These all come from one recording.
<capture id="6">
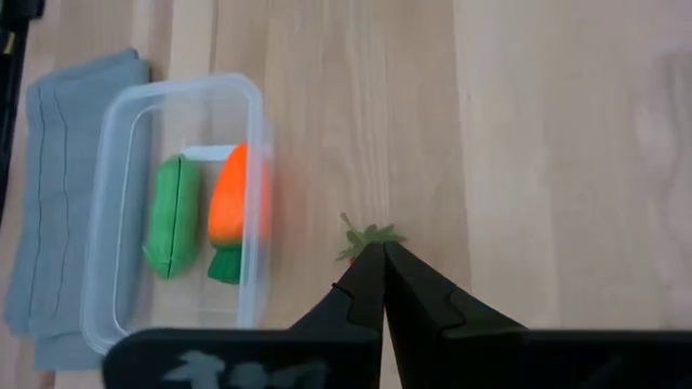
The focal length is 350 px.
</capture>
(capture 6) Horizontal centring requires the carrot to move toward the right.
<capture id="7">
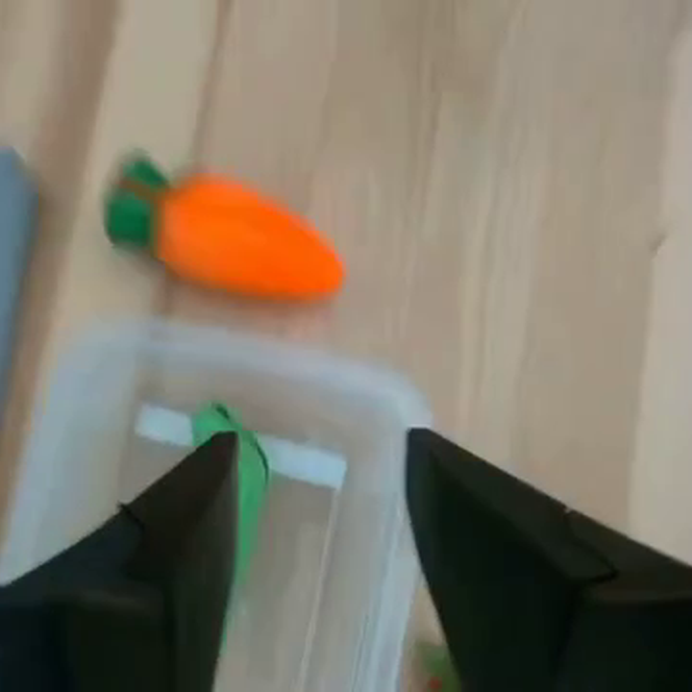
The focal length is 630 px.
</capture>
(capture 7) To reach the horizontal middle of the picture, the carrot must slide right.
